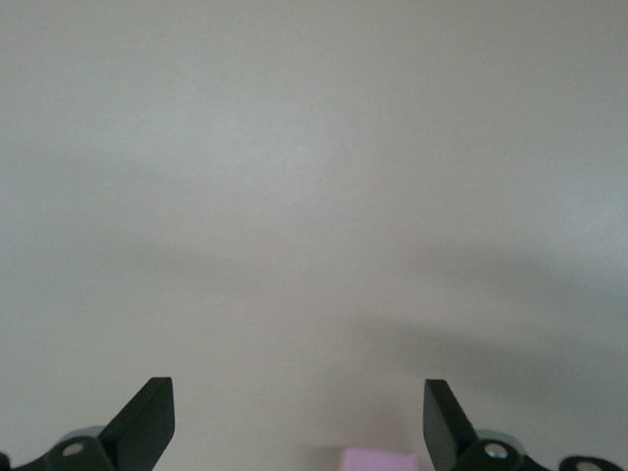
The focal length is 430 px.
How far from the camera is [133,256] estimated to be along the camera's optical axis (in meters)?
0.417

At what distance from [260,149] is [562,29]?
0.271 meters

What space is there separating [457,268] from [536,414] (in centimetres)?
14.7

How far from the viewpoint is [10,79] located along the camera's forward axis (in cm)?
42.6

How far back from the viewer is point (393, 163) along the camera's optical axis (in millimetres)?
370

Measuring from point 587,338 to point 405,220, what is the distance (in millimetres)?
185

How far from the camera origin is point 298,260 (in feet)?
1.280

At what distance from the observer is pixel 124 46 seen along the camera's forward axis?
0.404 metres

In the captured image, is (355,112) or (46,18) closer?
(355,112)

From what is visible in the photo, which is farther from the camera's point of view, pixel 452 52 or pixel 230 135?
pixel 230 135

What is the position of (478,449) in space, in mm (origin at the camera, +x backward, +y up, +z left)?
(-104, -54, -41)

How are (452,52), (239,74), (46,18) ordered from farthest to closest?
(46,18)
(239,74)
(452,52)

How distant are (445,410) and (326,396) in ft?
0.942

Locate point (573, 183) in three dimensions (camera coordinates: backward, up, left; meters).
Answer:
(-0.347, 0.043, -0.216)

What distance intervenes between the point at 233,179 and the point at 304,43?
136 millimetres

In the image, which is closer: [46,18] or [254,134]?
[254,134]

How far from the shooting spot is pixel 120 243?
0.418m

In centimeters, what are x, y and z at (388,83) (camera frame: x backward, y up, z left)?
(-36.7, 13.1, -6.4)

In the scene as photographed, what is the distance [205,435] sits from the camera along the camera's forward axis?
418 mm

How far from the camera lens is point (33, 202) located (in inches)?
16.96

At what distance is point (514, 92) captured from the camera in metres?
0.350

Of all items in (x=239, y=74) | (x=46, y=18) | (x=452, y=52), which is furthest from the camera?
(x=46, y=18)

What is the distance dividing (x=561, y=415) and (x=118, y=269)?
0.432 m
